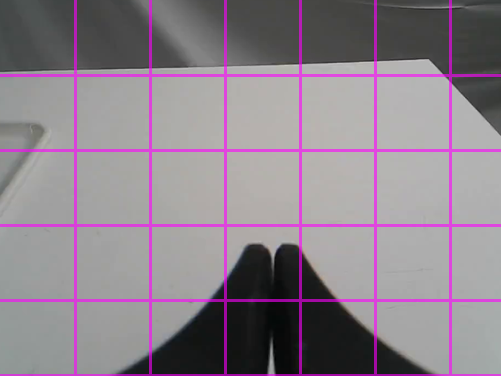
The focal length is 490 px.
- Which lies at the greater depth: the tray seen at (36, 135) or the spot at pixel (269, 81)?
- The spot at pixel (269, 81).
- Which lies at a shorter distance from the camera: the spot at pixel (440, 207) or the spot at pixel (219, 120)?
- Going with the spot at pixel (440, 207).
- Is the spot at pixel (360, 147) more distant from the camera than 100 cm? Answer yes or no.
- no
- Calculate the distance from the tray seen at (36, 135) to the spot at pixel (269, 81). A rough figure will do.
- Just about 30 cm.
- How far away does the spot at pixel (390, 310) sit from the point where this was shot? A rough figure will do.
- That's 34 cm.
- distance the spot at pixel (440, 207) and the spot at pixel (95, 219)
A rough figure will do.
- Estimated: 30 cm.
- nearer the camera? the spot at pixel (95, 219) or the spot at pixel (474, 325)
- Looks like the spot at pixel (474, 325).
